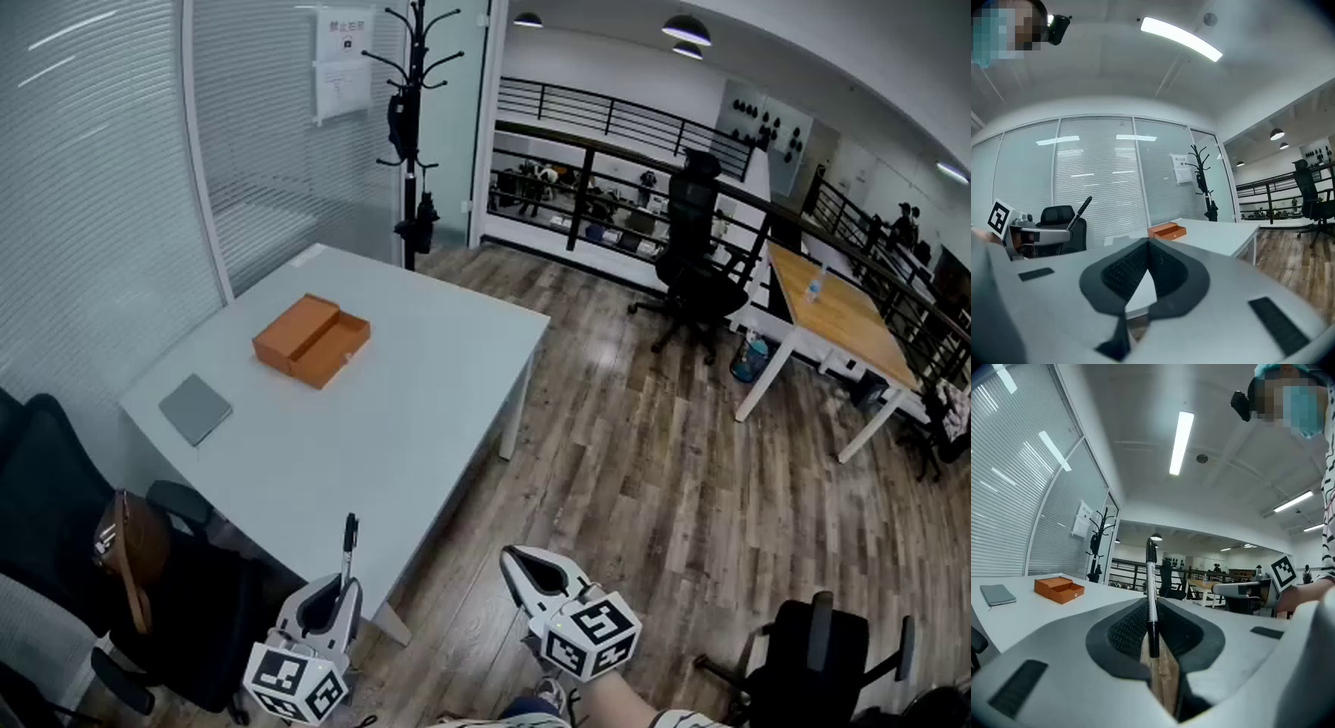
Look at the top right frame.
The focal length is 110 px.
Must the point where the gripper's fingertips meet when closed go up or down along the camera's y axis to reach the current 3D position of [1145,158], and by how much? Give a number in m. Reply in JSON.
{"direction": "up", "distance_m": 0.378}

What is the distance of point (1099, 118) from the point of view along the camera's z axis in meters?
1.343

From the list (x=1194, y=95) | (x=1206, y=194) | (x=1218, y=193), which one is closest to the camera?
(x=1206, y=194)

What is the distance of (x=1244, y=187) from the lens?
3383mm

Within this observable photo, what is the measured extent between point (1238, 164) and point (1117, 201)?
16.766 feet

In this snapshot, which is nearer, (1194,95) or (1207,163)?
(1207,163)

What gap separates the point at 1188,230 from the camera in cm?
87.5

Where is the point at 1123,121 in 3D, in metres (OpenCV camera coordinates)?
(-0.449, -0.928, 1.473)

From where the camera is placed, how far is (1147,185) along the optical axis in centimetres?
141.0

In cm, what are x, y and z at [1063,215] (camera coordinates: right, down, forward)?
(-86.4, 32.5, 81.6)

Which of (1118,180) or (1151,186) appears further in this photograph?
(1151,186)

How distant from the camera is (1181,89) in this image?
2174 mm

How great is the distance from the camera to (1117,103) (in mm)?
1521

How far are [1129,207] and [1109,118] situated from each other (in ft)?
4.313

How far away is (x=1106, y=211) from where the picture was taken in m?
1.137

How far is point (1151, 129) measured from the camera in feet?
5.378

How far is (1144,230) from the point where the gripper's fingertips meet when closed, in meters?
1.153

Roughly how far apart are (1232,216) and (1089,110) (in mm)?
3414

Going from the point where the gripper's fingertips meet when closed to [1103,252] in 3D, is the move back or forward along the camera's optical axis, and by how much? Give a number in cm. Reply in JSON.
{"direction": "back", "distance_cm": 4.0}

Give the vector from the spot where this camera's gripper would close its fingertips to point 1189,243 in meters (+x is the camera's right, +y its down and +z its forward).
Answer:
(0.249, 0.337, 0.505)

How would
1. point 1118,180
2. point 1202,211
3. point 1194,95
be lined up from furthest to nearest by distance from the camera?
point 1194,95
point 1202,211
point 1118,180

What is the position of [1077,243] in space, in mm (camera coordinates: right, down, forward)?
(-714, 598, 806)

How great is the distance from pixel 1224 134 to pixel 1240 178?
267.4cm

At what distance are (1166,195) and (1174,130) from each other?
119.0 centimetres

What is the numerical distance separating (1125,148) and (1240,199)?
4.207 metres

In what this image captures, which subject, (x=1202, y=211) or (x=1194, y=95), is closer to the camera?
(x=1202, y=211)

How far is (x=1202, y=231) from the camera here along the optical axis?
769mm
